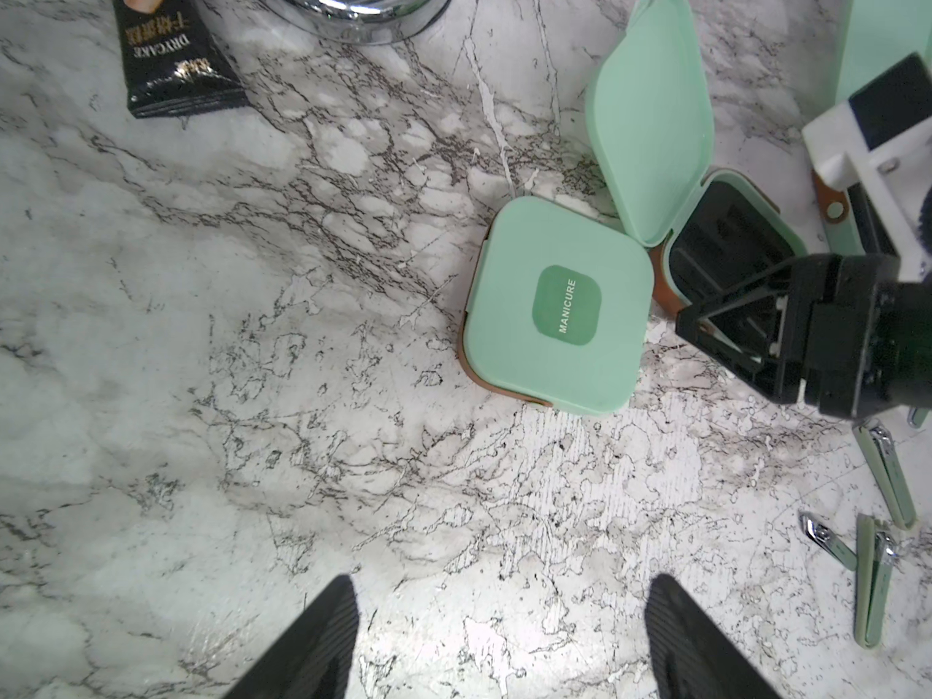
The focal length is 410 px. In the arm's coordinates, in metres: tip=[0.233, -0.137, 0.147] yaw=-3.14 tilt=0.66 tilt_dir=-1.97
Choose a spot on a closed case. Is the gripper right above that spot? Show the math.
Closed case: pixel (556, 313)
Where the gripper would land: (419, 494)
Gap right in the picture ≈ 0.070 m
Gap up in the picture ≈ 0.093 m
Picture right, in the arm's axes = (cos(yaw), sin(yaw)) = (cos(-3.14), sin(-3.14)) = (-1.000, -0.002)
Picture up, in the arm's axes = (-sin(yaw), cos(yaw)) = (0.002, -1.000)
Move = gap right × picture right + gap up × picture up = 0.070 × (-1.000, -0.002) + 0.093 × (0.002, -1.000) = (-0.070, -0.093) m
Goal = tip + move = (0.233, -0.137) + (-0.070, -0.093) = (0.163, -0.230) m
Length of the move = √((-0.070)² + (-0.093)²) = 0.116 m
Lined up (within 0.02 m)? 0.116 ≥ 0.02, so no
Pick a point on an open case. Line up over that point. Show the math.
Open case: pixel (722, 243)
Where the gripper would land: (419, 494)
Gap right in the picture ≈ 0.191 m
Gap up in the picture ≈ 0.147 m
Picture right, in the arm's axes = (cos(yaw), sin(yaw)) = (cos(-3.14), sin(-3.14)) = (-1.000, -0.002)
Picture up, in the arm's axes = (-sin(yaw), cos(yaw)) = (0.002, -1.000)
Move = gap right × picture right + gap up × picture up = 0.191 × (-1.000, -0.002) + 0.147 × (0.002, -1.000) = (-0.191, -0.147) m
Goal = tip + move = (0.233, -0.137) + (-0.191, -0.147) = (0.042, -0.284) m
Length of the move = √((-0.191)² + (-0.147)²) = 0.241 m
Lined up already (within 0.02 m)? 0.241 ≥ 0.02, so no
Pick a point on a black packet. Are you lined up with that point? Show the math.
Black packet: pixel (173, 65)
Where the gripper would land: (419, 494)
Gap right in the picture ≈ -0.128 m
Gap up in the picture ≈ 0.200 m
Picture right, in the arm's axes = (cos(yaw), sin(yaw)) = (cos(-3.14), sin(-3.14)) = (-1.000, -0.002)
Picture up, in the arm's axes = (-sin(yaw), cos(yaw)) = (0.002, -1.000)
Move = gap right × picture right + gap up × picture up = -0.128 × (-1.000, -0.002) + 0.200 × (0.002, -1.000) = (0.128, -0.200) m
Goal = tip + move = (0.233, -0.137) + (0.128, -0.200) = (0.361, -0.337) m
Length of the move = √(0.128² + (-0.200)²) = 0.237 m
Lined up (within 0.02 m)? 0.237 ≥ 0.02, so no
